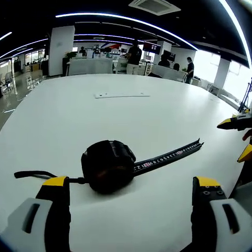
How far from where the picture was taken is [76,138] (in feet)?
0.896

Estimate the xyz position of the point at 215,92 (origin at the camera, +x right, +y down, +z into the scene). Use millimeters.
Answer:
(3827, -1476, 3483)

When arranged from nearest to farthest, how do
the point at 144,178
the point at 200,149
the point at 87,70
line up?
1. the point at 144,178
2. the point at 200,149
3. the point at 87,70

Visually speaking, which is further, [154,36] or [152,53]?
[154,36]

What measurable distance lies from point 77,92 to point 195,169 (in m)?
0.602

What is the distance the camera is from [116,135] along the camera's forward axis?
0.995 ft

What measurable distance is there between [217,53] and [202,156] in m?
5.944

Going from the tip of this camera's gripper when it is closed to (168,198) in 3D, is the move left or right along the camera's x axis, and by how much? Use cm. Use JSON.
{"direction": "right", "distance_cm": 6.4}

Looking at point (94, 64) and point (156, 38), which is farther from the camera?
point (156, 38)

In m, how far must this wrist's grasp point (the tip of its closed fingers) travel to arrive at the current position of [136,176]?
0.102

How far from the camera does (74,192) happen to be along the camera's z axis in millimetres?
161

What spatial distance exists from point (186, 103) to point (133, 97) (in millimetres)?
337

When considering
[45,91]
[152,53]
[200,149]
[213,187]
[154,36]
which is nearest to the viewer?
[213,187]

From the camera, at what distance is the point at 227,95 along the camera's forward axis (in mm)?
3074

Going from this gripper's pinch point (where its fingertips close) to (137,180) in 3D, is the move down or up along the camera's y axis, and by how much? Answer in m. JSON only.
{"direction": "down", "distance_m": 0.049}

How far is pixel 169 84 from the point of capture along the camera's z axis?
3.213ft

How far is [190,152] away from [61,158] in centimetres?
33.5

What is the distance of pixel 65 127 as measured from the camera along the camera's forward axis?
11.84 inches

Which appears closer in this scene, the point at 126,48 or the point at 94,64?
the point at 94,64

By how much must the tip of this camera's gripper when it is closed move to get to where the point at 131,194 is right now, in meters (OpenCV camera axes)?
(-0.007, 0.067, 0.059)

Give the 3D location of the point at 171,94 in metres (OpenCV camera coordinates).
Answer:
(0.303, -0.219, 0.689)

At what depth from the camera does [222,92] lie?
325.4 cm

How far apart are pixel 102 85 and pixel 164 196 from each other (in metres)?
0.663

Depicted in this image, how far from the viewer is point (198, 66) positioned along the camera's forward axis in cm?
413.8

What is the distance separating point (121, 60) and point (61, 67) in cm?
316.9

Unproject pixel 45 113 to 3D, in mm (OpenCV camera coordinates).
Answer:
(-321, -47, 347)

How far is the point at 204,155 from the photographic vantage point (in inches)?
10.20
